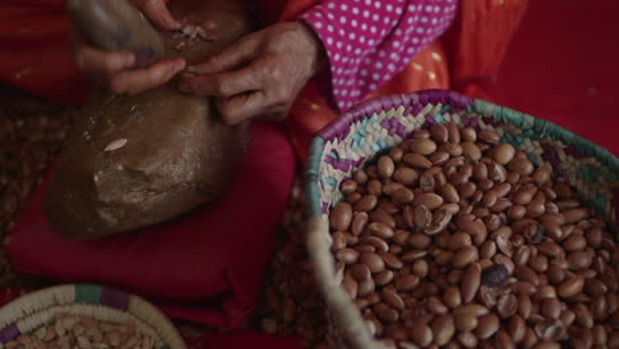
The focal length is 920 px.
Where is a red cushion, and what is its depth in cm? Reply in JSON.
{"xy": [183, 246], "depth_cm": 108.3}
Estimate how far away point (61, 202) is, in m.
1.035
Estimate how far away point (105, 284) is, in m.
1.100
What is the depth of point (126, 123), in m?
1.012
